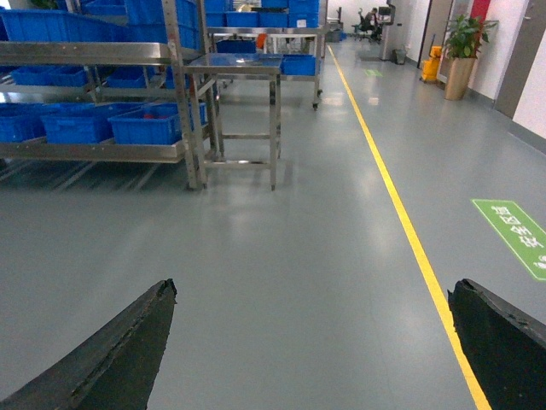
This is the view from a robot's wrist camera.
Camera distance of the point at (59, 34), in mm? 1787
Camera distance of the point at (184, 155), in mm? 2161
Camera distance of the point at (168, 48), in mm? 1833
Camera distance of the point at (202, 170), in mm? 2272
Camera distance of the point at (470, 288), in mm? 94
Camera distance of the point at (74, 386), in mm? 61
